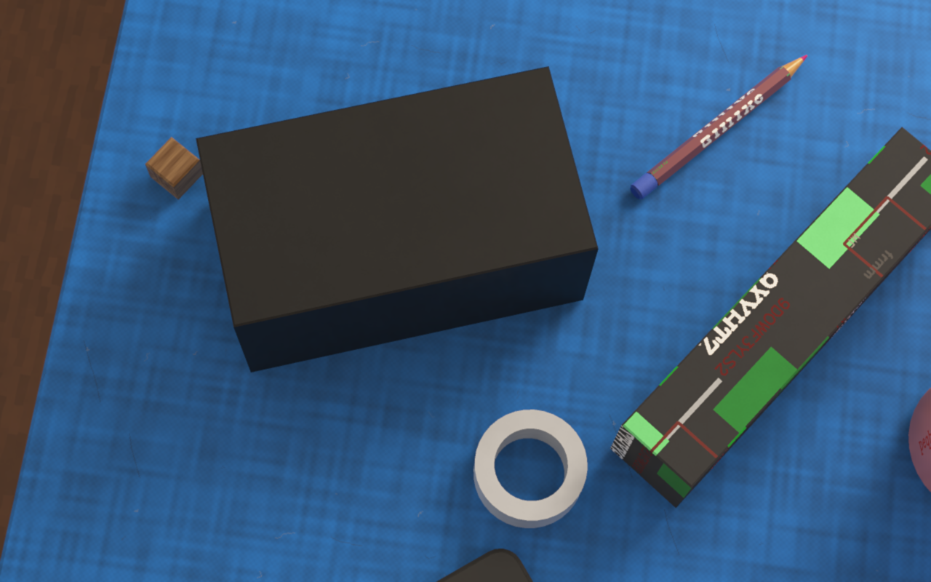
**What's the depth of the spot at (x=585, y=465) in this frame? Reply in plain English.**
Close to 28.7 inches.

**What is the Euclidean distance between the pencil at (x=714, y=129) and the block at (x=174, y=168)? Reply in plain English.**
9.9 inches

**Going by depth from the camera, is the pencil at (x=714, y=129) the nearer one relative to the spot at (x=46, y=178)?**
Yes.

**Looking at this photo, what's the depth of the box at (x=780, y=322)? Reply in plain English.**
It's roughly 28.4 inches from the lens.

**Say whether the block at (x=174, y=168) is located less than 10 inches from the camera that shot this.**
No.

